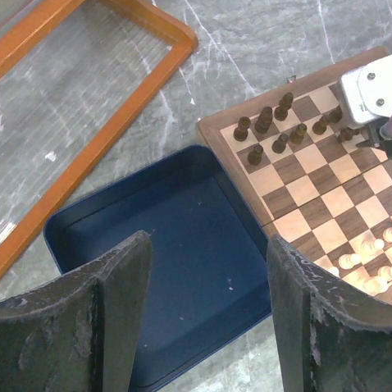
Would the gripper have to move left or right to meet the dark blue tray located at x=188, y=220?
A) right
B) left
B)
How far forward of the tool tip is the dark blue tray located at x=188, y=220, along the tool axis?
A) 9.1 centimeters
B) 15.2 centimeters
B)
